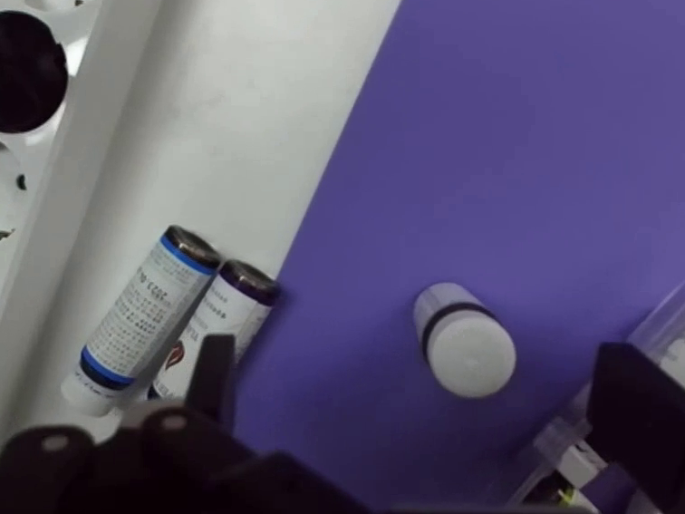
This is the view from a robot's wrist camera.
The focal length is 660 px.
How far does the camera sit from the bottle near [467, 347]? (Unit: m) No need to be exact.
Roughly 0.17 m
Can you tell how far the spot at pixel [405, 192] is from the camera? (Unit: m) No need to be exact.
Roughly 0.25 m
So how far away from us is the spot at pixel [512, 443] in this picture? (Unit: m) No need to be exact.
Roughly 0.26 m
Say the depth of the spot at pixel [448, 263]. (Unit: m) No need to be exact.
Roughly 0.25 m
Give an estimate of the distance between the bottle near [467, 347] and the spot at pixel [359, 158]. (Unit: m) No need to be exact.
Roughly 0.10 m
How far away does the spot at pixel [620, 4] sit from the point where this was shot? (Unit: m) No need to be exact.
Roughly 0.24 m
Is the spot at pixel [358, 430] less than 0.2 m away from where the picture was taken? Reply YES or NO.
NO
